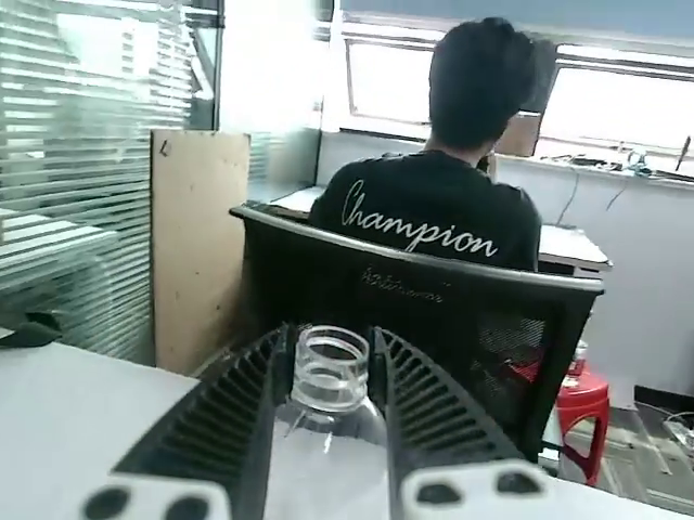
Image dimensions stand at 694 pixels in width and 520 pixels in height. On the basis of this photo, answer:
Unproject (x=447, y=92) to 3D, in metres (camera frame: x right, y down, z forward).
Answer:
(0.155, -0.290, 0.845)

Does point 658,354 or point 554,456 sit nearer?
point 554,456

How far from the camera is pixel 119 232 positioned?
3.679 feet

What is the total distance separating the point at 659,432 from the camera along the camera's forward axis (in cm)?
179.2

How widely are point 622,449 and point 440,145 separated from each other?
4.511 feet

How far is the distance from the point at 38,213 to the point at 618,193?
188.5cm

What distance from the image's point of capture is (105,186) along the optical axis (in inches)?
42.33

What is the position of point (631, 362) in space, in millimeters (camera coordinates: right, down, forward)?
(1138, 422, 2036)

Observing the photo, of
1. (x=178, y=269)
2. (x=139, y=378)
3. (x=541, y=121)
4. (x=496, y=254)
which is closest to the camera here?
(x=139, y=378)

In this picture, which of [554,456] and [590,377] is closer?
[554,456]

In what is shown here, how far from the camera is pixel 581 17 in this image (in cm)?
181.2

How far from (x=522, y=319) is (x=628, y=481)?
1.291m

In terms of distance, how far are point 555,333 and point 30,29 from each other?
0.988m

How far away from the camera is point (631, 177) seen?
6.144 ft

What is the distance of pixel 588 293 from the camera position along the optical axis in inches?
20.87

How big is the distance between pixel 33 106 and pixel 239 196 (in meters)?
0.644

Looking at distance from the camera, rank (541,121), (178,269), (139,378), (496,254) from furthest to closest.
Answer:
1. (541,121)
2. (178,269)
3. (496,254)
4. (139,378)

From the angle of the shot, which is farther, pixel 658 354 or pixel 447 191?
pixel 658 354

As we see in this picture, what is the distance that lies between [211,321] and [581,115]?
1590 mm

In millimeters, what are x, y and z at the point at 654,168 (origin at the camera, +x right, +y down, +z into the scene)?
(1155, -359, 1907)

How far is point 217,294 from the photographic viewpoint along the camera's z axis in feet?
4.681

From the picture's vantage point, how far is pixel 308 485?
469 millimetres

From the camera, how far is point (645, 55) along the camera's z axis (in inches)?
71.08
